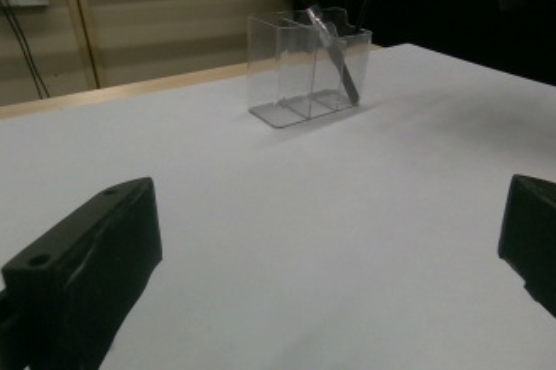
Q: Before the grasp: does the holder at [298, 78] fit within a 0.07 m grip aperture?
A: no
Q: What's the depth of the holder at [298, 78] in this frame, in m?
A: 0.359 m
